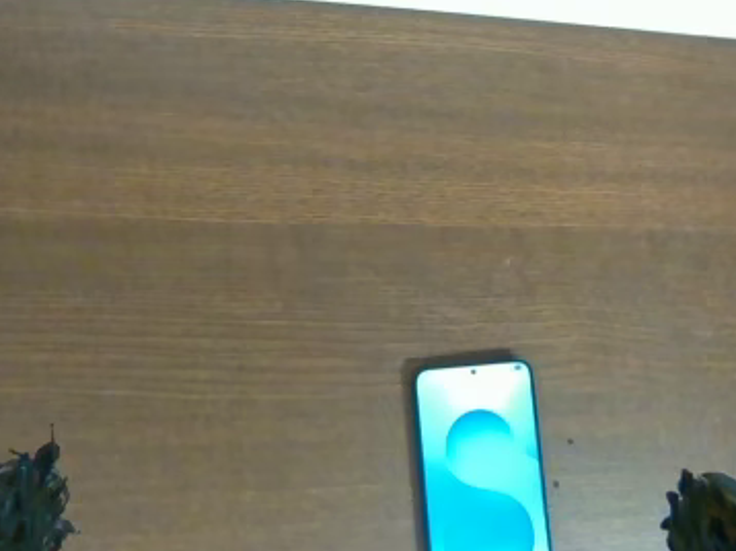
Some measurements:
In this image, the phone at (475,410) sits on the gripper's right.
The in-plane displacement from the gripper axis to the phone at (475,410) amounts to 2 inches right and 7 inches down.
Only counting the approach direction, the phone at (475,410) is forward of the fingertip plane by 10 inches.
